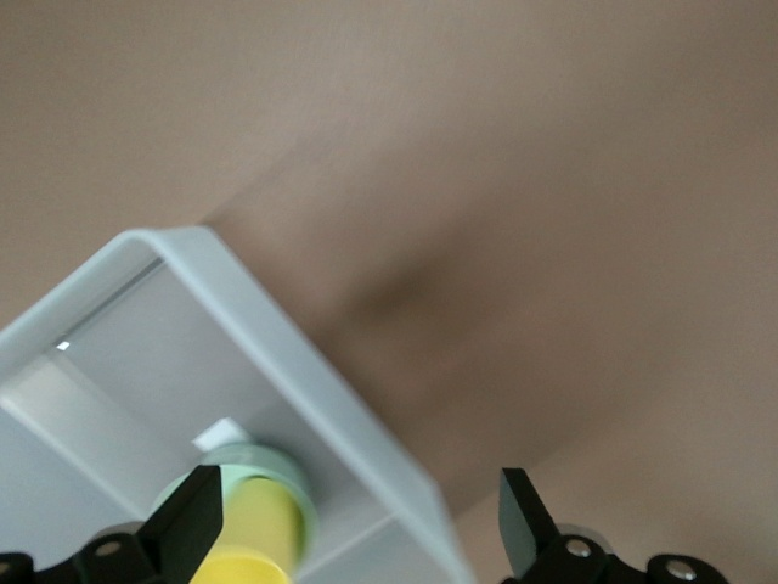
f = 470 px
Query: Would you say the pale green bowl @ 292,476 is left or right of the gripper?
Result: left
Query: For the gripper to line up with the pale green bowl @ 292,476, what vertical move in the gripper's own frame is needed? Measure in cm.
Result: down by 9.6
Query: What's the along-axis gap between the gripper tips and the pale green bowl @ 292,476? Measure in cm. Digits only.
Result: 19.6
